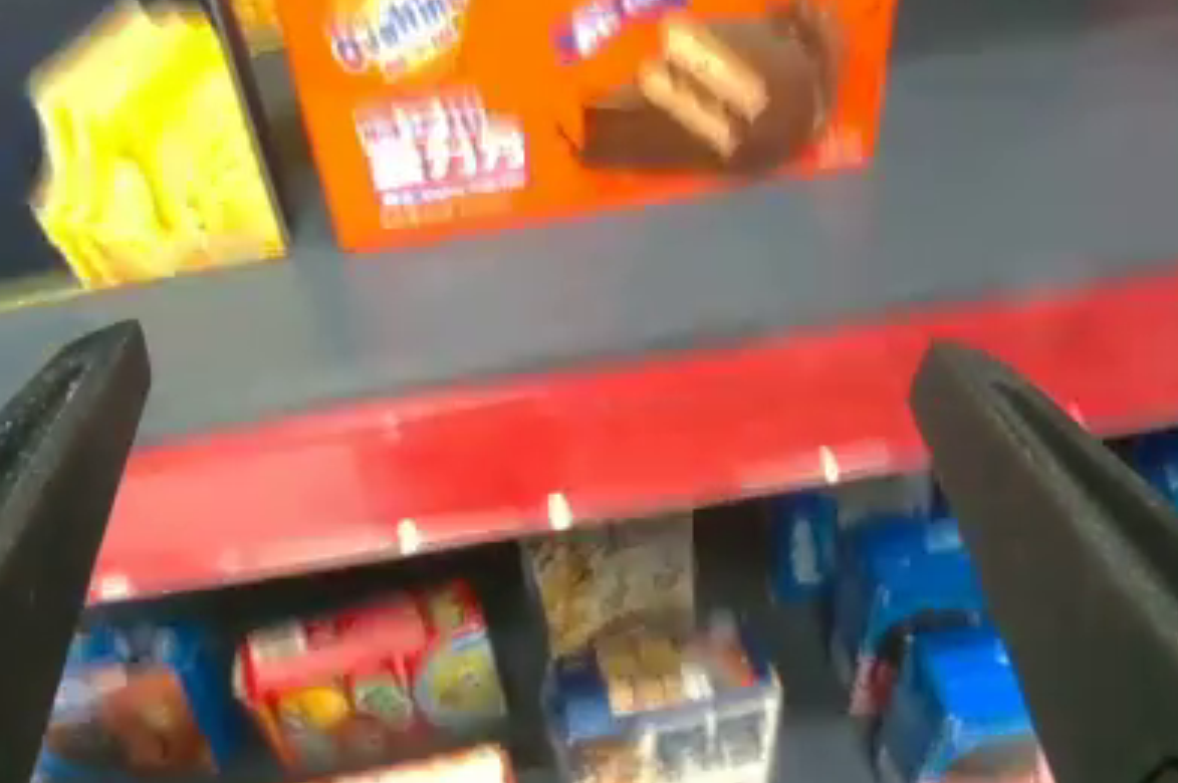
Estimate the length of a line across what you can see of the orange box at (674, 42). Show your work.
Actual span ≈ 17.5 cm
Opposite edges: (293, 67), (891, 29)
Apparent span = sqrt((891 - 293)^2 + (67 - 29)^2) = 599 px
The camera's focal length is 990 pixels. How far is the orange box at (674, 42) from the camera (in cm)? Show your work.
Depth = focal length * actual span / apparent span = 990 * 17.5 / 599 = 28.9 cm
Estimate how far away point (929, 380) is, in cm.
12.0
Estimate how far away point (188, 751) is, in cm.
65.3
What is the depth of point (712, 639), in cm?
50.3
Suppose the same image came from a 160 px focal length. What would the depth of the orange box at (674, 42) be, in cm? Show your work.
Depth = focal length * actual span / apparent span = 160 * 17.5 / 599 = 4.7 cm
